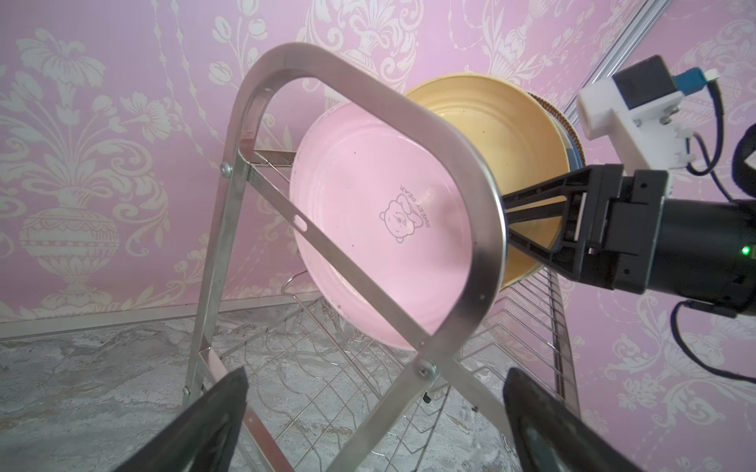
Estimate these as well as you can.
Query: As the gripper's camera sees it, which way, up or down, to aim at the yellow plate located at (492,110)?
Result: Up.
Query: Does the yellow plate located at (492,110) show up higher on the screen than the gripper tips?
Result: Yes.
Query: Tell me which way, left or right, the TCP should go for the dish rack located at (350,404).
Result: Left.
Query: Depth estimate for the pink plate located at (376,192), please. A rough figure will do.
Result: 0.23 meters.
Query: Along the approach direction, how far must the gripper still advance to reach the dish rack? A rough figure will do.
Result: 0.21 meters.
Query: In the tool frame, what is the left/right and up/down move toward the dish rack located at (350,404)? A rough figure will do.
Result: 0.04 meters to the left; 0.34 meters down.
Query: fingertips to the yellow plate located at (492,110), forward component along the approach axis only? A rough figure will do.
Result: 0.23 meters.
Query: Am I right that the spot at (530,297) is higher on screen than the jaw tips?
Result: Yes.
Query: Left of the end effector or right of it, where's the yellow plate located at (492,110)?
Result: Right.
